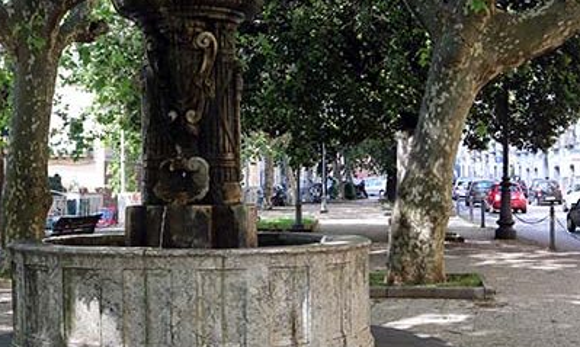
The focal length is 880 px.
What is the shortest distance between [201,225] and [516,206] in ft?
124

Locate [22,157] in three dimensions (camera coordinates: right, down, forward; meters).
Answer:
(-4.44, -0.26, 14.25)

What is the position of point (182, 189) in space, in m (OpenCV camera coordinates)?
(-0.88, 0.13, 7.09)

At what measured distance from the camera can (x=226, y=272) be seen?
590cm

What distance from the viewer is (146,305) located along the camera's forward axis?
5.84 metres

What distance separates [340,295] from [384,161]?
49001mm

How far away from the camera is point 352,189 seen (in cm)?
7854

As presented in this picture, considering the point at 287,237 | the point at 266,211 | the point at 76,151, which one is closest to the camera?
the point at 287,237

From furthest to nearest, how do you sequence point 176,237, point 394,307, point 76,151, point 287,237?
1. point 76,151
2. point 394,307
3. point 287,237
4. point 176,237

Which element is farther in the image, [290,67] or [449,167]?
[290,67]

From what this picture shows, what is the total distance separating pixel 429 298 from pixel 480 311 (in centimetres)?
116

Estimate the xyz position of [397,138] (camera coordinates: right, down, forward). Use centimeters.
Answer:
(298, -98, 2481)

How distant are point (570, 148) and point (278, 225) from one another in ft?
166

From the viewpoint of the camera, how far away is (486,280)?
14843 mm

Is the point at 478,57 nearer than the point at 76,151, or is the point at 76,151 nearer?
the point at 478,57

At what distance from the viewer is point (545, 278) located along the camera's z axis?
15.3 metres

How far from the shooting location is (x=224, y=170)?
7.23 metres

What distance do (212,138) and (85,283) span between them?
1823 mm

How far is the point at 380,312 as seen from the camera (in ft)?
36.9

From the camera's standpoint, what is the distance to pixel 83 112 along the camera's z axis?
93.6 feet

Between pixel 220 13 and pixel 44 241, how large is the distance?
2379 mm

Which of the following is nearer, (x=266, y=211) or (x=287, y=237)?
(x=287, y=237)

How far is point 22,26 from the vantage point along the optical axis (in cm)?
1390
